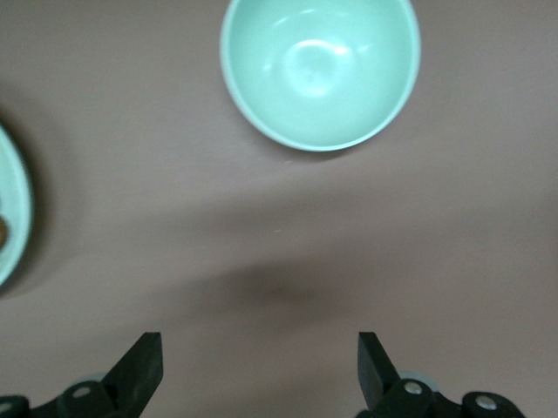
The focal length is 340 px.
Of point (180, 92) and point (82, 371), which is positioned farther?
point (82, 371)

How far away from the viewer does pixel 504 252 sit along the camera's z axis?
12.29 inches

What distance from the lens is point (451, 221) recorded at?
12.04 inches

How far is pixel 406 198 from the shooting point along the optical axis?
30.1cm

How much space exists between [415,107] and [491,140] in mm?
76

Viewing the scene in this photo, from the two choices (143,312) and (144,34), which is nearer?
(144,34)

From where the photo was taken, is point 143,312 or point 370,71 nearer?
point 370,71

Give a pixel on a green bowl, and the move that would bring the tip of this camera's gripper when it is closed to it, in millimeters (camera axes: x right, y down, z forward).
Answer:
(320, 70), offset (42, -179, 112)

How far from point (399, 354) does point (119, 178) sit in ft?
0.990

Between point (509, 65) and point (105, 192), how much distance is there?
36.7cm

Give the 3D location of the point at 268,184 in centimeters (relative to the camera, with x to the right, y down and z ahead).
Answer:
(-1.1, -2.5, 29.4)

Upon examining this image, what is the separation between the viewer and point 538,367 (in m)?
0.328

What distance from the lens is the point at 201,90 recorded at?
282mm

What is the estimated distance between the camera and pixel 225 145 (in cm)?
28.9

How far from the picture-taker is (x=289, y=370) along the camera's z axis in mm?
316

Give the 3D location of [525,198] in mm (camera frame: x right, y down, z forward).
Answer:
(223, -13, 306)

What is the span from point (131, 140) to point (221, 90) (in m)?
0.087

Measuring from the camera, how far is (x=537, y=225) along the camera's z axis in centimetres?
31.0
